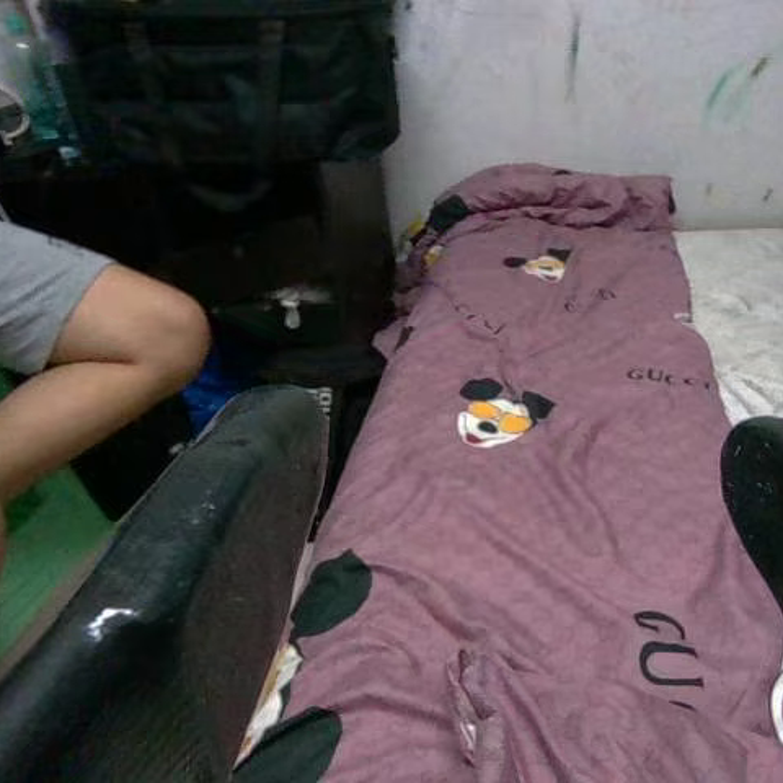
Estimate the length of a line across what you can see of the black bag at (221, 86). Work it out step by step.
Physical size: about 49.1 cm
Edge pixels: (66, 86), (393, 86)
Size in pixels = 393 - 66 = 327 px
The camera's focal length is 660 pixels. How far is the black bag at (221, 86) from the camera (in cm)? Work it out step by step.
Depth = focal length * physical size / size in pixels = 660 * 49.1 / 327 = 99.1 cm
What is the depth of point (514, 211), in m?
1.31
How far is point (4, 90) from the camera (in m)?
1.11
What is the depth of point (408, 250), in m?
1.37
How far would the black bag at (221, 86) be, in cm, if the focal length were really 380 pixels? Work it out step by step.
Depth = focal length * physical size / size in pixels = 380 * 49.1 / 327 = 57.1 cm
